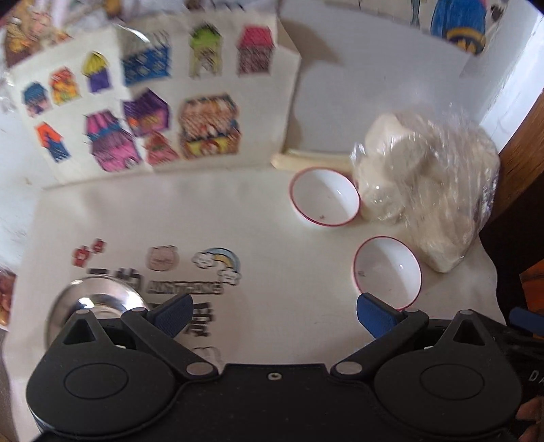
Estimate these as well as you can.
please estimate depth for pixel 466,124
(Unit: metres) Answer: 0.222
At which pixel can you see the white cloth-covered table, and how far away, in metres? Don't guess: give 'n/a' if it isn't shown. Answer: 258,211, 0.327m
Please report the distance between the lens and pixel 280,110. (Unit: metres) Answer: 0.289
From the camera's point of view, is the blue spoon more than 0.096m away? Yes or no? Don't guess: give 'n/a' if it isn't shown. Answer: n/a
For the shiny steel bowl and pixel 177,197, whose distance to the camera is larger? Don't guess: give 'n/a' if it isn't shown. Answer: pixel 177,197
